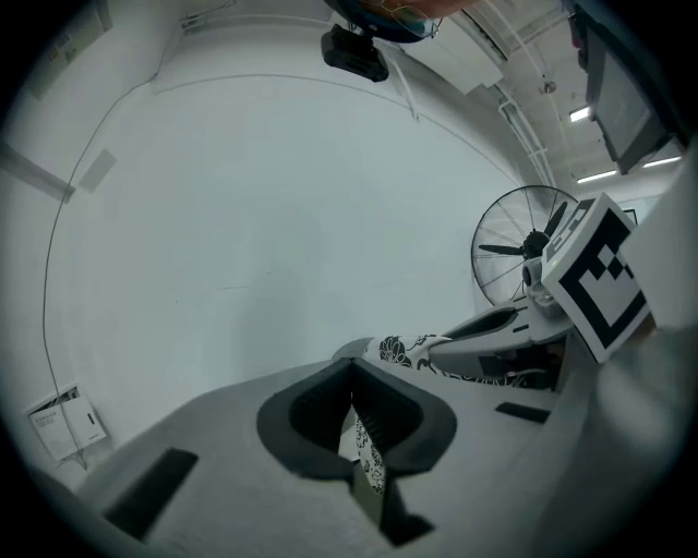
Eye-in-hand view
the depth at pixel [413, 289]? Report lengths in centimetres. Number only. 70.3
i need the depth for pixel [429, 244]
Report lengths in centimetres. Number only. 74.6
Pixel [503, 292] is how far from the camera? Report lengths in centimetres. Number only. 76.9
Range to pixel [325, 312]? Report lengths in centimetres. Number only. 55.5
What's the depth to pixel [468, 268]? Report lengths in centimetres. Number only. 87.4
